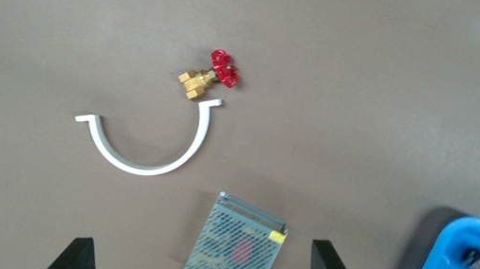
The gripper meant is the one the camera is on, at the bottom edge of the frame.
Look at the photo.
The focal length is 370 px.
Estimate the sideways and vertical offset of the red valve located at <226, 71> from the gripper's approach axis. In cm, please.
1.0 centimeters right, then 9.7 centimeters up
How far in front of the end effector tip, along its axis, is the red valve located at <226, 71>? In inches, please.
11.9 inches
